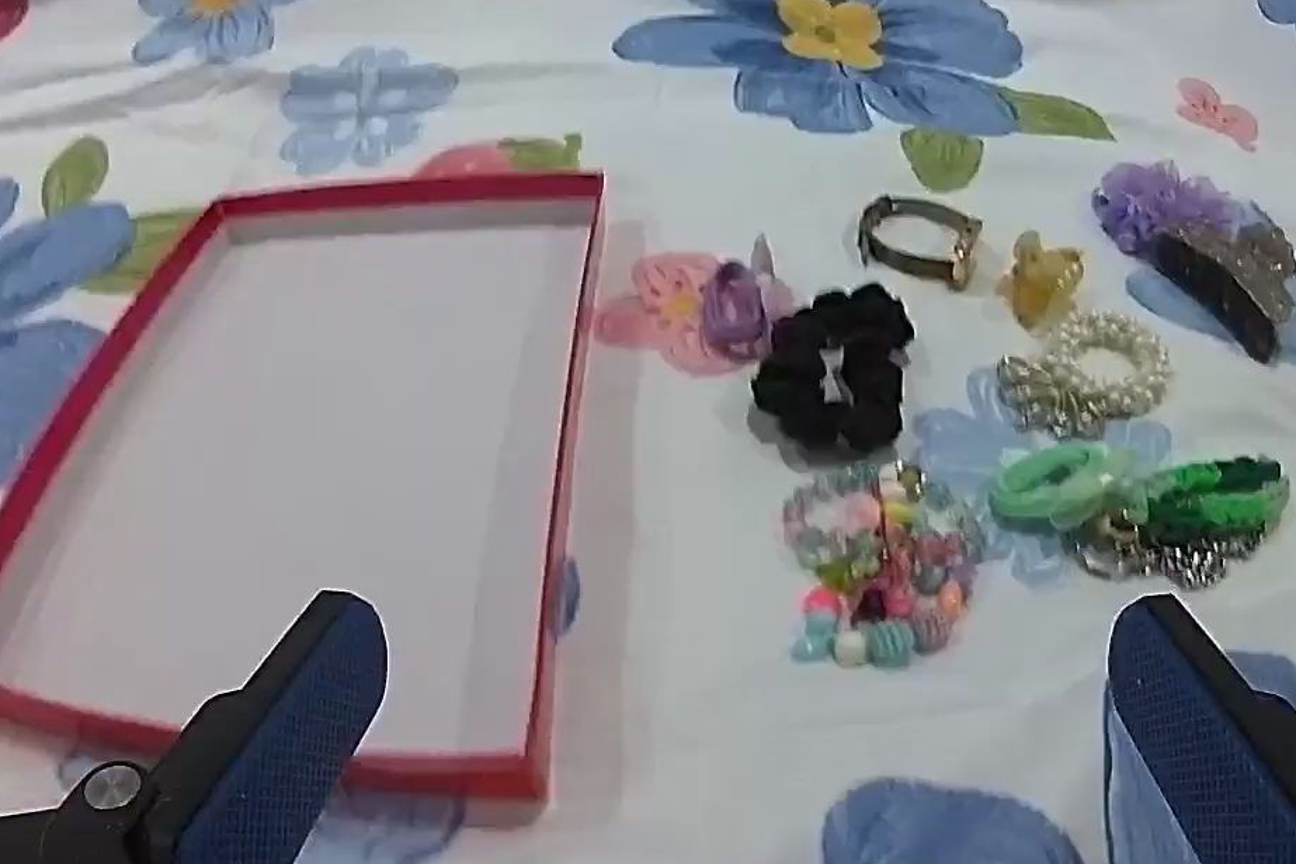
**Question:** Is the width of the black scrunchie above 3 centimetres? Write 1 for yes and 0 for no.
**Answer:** 1

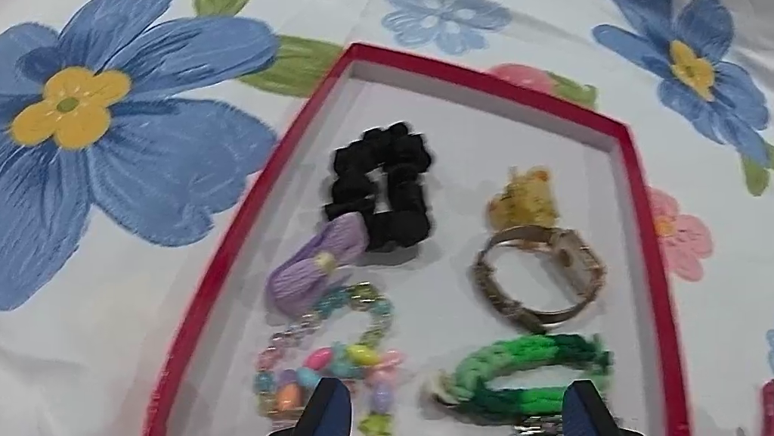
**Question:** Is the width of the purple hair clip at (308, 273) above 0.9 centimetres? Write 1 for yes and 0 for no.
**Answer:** 1

